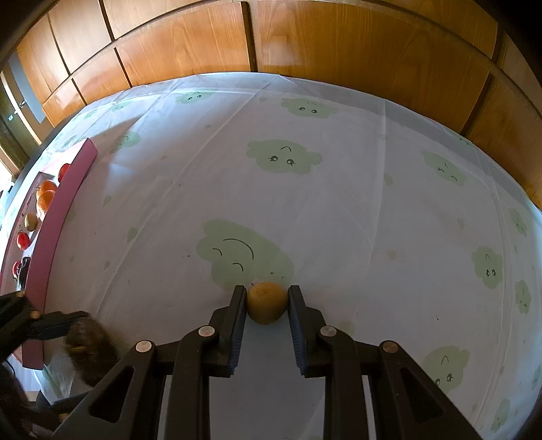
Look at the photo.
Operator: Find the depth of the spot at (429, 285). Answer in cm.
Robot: 11.5 cm.
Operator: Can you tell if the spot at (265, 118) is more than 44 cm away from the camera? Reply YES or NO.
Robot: NO.
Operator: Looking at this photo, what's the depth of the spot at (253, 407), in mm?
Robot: 91 mm.
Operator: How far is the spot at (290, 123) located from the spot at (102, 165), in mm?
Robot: 235 mm.
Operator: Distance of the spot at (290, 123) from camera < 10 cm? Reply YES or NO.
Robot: NO.
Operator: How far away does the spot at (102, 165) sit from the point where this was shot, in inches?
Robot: 7.6 in.
